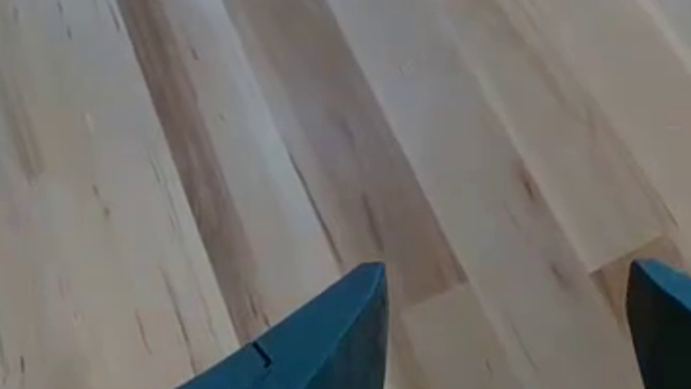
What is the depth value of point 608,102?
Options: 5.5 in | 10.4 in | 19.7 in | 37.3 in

10.4 in

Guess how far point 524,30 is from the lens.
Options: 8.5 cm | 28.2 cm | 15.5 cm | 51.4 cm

28.2 cm

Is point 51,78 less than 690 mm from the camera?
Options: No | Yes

Yes

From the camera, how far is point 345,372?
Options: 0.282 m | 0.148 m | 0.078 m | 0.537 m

0.078 m

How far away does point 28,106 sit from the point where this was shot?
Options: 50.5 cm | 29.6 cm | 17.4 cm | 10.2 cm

29.6 cm

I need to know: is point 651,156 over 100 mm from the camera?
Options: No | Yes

Yes

